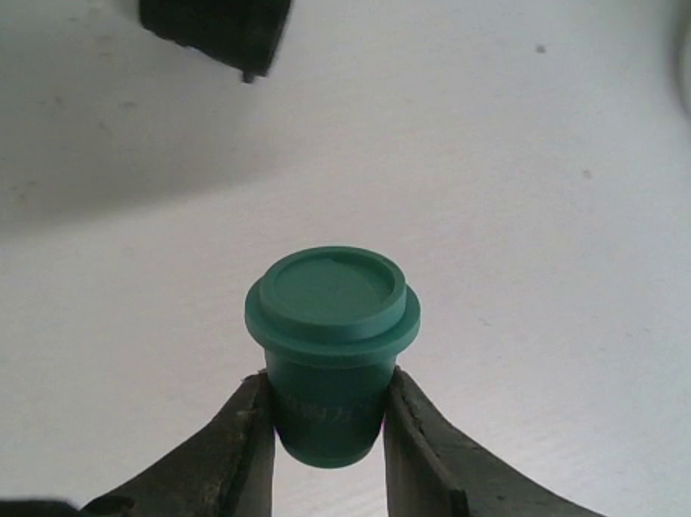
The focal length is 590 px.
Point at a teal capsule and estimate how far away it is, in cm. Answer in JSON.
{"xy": [331, 312], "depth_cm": 11.8}
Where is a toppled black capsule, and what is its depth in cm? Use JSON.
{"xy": [218, 8], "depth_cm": 16.8}
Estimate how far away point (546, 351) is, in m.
0.234
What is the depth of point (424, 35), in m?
0.204
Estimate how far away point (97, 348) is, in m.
0.201
